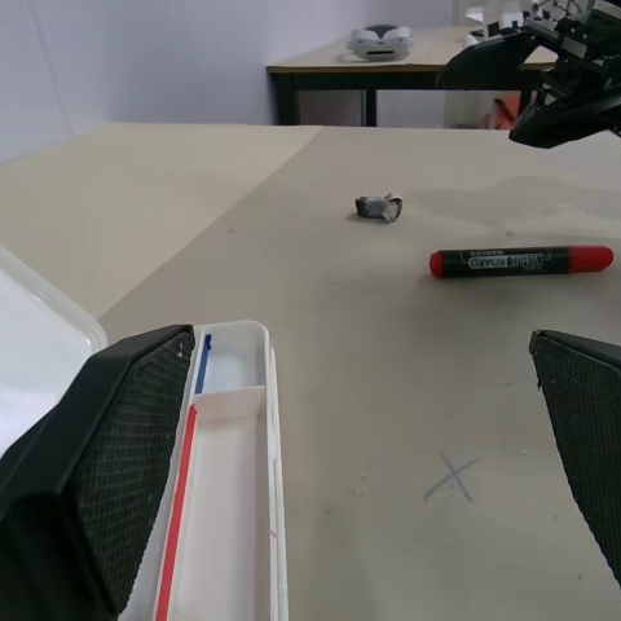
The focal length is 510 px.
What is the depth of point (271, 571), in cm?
17.6
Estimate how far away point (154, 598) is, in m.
0.172
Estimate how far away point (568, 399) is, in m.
0.090
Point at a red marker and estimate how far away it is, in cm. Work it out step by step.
Position in the image: (560, 259)
Opposite edges: (430, 264), (612, 259)
Span in the image = √((612 - 430)² + (264 - 259)²) = 182 px
Actual span ≈ 12.7 cm
Depth = focal length · actual span / span in the image = 510 · 12.7 / 182 = 35.6 cm
